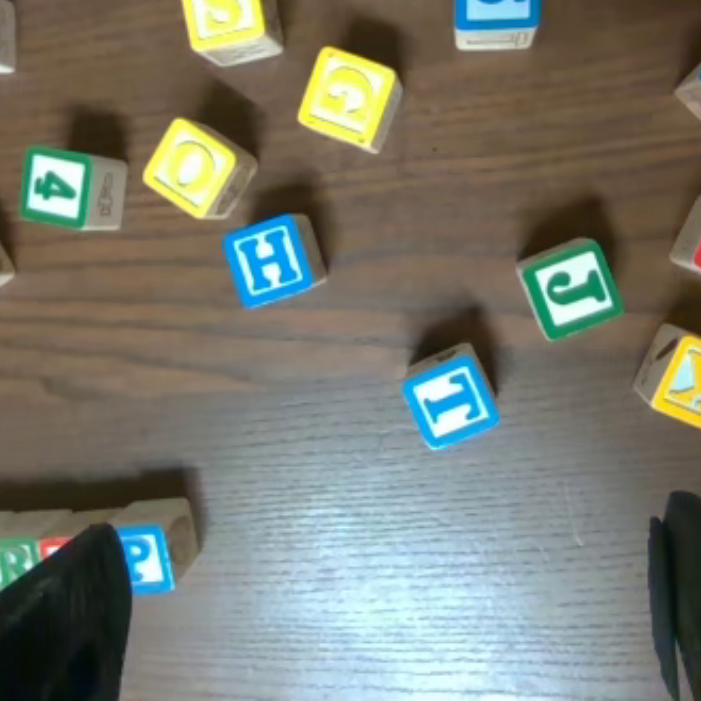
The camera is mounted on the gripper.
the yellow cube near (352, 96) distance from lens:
10.2in
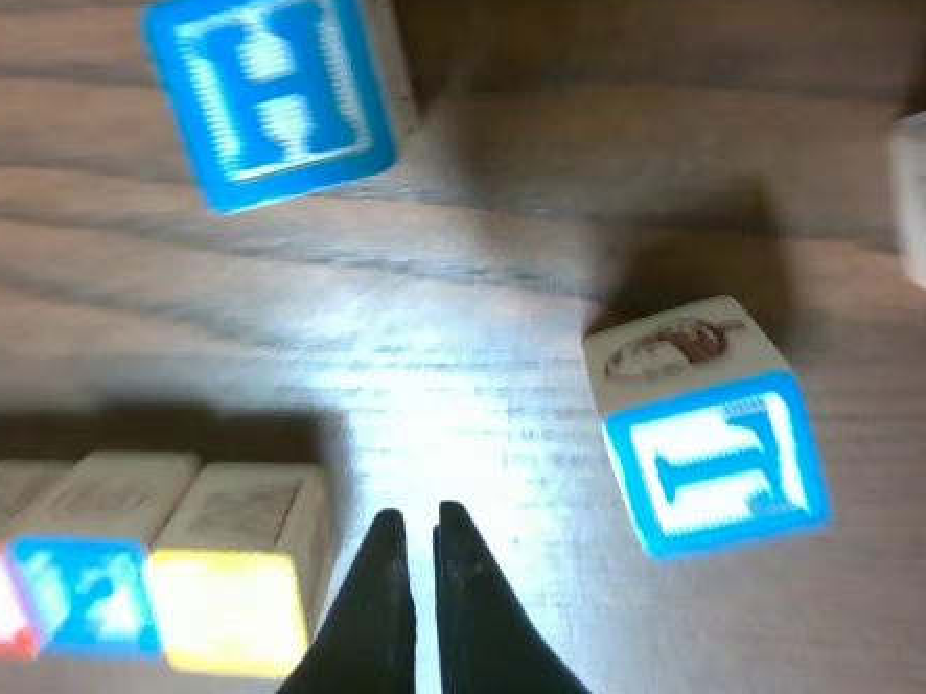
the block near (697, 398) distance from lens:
4.1in
